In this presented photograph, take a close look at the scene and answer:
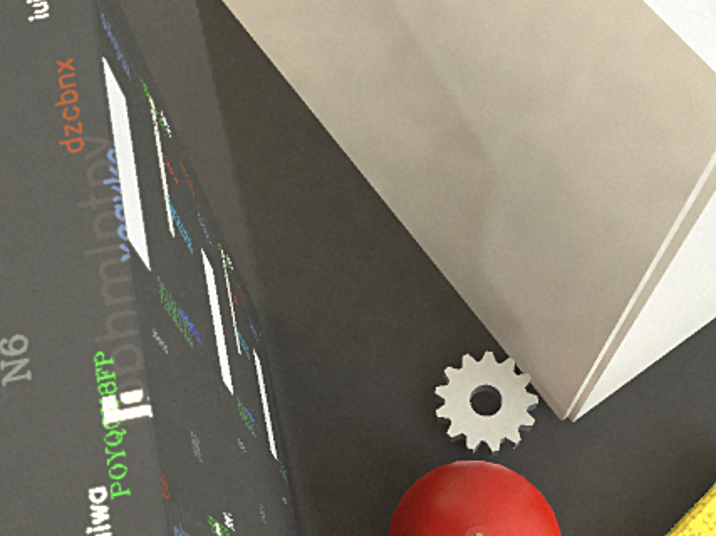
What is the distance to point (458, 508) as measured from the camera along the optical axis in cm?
41.0

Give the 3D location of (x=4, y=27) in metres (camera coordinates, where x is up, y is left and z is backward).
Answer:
(0.051, 0.075, -0.232)

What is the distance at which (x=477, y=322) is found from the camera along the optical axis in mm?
496

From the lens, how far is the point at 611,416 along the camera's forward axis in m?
0.479

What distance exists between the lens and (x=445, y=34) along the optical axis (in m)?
0.324

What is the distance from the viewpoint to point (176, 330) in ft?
0.831

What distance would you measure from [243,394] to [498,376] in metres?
0.144

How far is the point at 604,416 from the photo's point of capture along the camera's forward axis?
0.479 metres

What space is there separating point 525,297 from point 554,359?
33 millimetres

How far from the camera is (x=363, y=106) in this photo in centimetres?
45.0

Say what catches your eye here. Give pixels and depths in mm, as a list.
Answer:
- gear (495, 384): 475 mm

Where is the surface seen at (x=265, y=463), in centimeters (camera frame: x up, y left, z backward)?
(-7.0, 3.3, -39.6)

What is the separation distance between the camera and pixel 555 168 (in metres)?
0.313

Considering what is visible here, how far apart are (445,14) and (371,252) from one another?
0.208 m
